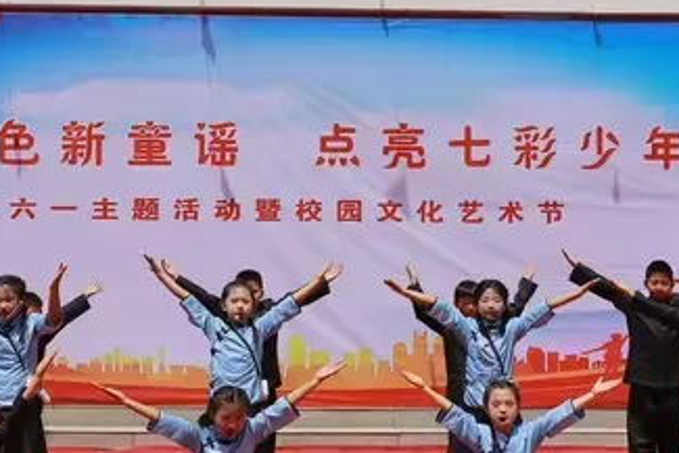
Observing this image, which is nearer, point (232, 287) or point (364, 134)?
point (232, 287)

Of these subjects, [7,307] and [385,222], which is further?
[385,222]

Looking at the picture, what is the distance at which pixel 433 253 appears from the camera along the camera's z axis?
1185 cm

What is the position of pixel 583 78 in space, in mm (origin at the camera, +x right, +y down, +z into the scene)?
(1984, -1206, 11948)

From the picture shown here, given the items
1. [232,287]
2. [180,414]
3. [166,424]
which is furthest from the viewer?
[180,414]

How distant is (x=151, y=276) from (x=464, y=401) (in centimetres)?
358

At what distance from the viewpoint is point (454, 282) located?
11849 mm

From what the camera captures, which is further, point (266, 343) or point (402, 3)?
point (402, 3)

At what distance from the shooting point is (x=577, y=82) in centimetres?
1195

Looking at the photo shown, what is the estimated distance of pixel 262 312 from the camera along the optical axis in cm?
867

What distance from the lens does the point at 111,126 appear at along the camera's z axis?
11.7m

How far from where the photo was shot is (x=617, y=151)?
1197cm

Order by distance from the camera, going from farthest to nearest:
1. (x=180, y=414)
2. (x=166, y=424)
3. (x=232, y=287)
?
1. (x=180, y=414)
2. (x=232, y=287)
3. (x=166, y=424)

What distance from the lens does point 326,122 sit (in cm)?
1180

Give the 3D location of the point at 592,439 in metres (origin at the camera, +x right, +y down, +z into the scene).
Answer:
(1.99, 1.68, 11.75)

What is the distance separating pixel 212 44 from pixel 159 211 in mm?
1405

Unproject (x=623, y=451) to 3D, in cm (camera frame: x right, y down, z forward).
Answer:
(220, 174, 1154)

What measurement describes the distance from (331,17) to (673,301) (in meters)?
3.97

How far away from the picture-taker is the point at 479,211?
468 inches

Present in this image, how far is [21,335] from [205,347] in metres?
3.15

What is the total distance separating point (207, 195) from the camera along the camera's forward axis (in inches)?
461

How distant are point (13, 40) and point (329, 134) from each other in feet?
8.65

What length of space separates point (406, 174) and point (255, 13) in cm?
177
